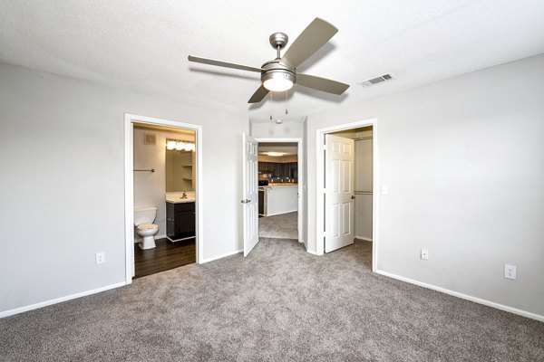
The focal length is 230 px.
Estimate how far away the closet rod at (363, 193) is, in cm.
471.5
